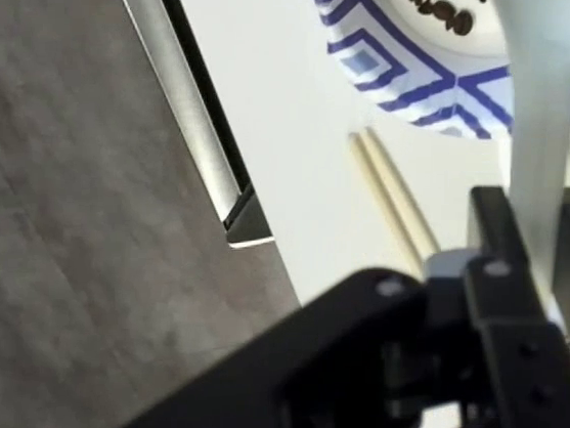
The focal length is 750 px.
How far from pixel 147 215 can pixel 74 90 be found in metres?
0.291

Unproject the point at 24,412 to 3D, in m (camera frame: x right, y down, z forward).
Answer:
(-0.610, 0.468, 1.930)

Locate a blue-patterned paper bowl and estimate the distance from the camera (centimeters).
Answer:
(434, 75), 29.9 centimeters

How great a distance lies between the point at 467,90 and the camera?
0.299 metres

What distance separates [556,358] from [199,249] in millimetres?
1499

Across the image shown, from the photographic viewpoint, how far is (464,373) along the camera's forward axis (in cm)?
12.1

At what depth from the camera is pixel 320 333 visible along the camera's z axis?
11.0 cm

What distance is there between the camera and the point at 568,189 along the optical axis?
15.8 centimetres

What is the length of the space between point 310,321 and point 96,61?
128.6 cm

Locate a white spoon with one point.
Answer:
[542, 29]

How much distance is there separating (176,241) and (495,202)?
143.6 centimetres

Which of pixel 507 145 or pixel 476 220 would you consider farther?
pixel 507 145

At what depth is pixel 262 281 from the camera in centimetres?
162.0

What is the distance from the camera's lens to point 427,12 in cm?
30.2

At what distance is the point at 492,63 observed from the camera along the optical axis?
12.03 inches

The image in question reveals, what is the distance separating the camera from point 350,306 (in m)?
0.116

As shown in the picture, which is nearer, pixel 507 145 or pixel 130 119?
pixel 507 145

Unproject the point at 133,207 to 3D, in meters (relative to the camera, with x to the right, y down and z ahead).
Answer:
(-0.289, -0.015, 1.520)

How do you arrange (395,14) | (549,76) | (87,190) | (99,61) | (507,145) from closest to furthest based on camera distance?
(549,76) → (395,14) → (507,145) → (99,61) → (87,190)
